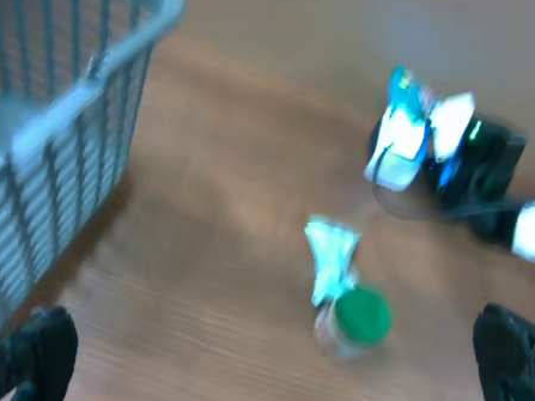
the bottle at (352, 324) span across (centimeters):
6
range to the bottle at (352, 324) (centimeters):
43
